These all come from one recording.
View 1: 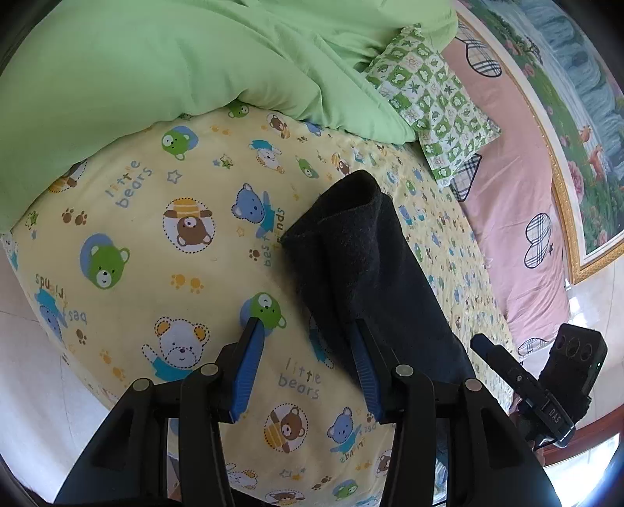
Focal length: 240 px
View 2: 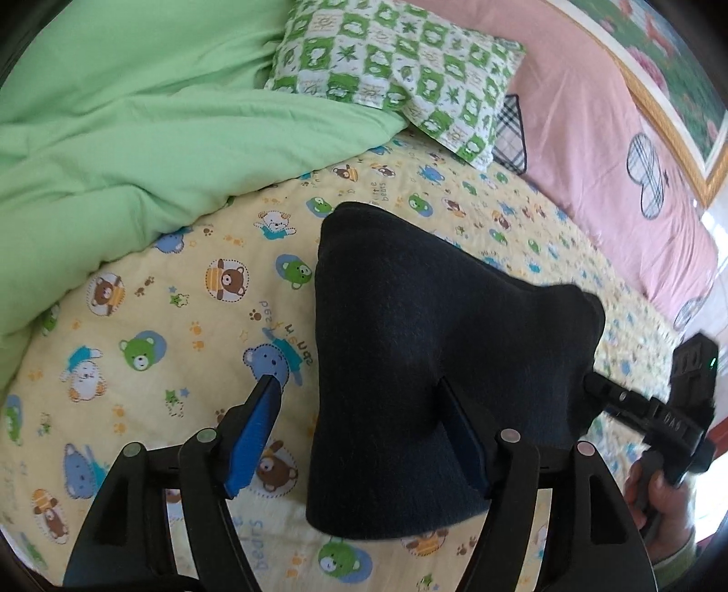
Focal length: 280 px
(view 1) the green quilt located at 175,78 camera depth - 9.1 centimetres.
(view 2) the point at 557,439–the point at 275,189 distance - 28.8 centimetres.
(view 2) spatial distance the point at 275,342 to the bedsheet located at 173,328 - 6.1 centimetres.
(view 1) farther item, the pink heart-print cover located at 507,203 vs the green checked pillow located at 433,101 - The pink heart-print cover.
